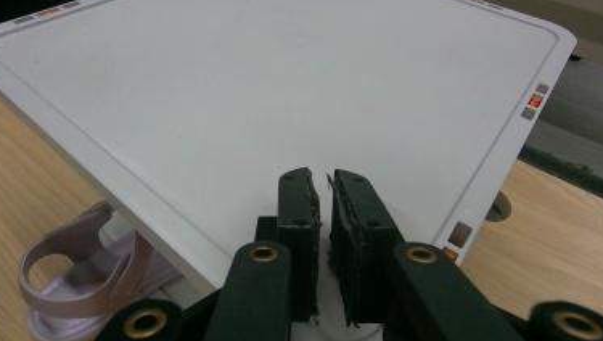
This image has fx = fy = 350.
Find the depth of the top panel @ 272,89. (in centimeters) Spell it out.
sixteen centimetres
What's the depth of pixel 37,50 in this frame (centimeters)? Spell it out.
seventeen centimetres
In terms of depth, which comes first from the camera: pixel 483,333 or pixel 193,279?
pixel 483,333
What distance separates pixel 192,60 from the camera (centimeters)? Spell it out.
seventeen centimetres
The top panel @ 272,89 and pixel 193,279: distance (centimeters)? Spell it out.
nine centimetres
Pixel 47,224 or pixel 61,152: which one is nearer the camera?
pixel 61,152
